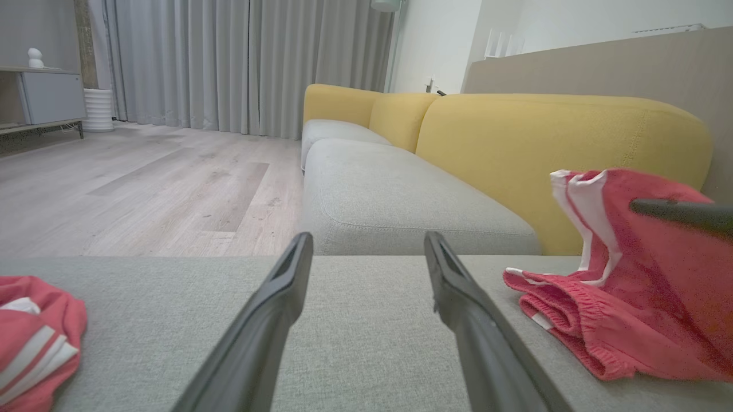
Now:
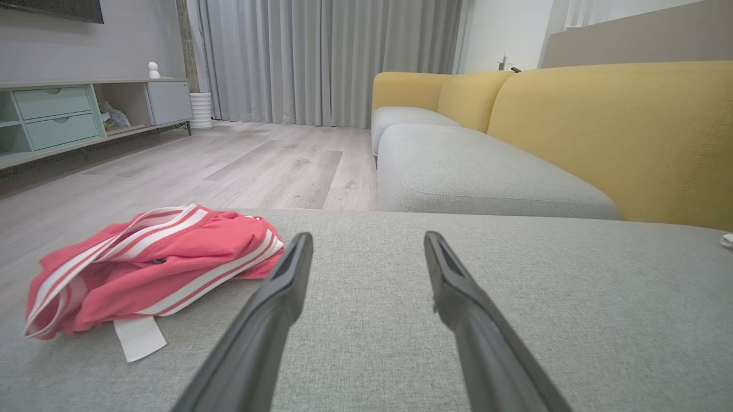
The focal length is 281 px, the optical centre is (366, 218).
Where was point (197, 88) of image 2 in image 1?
[94, 83]
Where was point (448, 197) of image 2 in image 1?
[370, 229]
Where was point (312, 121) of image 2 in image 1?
[237, 128]
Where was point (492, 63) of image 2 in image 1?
[420, 85]
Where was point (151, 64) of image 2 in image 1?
[32, 51]
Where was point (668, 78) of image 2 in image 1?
[580, 110]
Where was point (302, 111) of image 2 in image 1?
[225, 117]
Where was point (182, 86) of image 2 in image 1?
[74, 80]
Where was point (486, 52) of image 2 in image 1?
[415, 74]
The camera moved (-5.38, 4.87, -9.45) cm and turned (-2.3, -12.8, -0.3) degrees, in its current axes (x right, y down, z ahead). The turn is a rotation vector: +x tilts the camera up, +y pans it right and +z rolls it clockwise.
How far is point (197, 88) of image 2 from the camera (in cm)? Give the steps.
Match in image 1: (94, 83)
Lens distortion: too large to triangulate
Depth ~ 282.3 cm
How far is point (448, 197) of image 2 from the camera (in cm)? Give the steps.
Match in image 1: (370, 229)
Lens distortion: small
Corrected for the turn = (370, 229) rotated by (2.3, 12.8, 0.3) degrees = (434, 218)
Shift in y = 218 - 197 = 21 px
Pixels from centre = 218 - 218 = 0 px
Depth = (focal length * move down - pixels from centre * move ahead) / shift = (281 * 4.87 - 0 * (-9.45)) / 21 = (1368.47 - 0) / 21 = 1368.47 / 21 = 65.2 cm
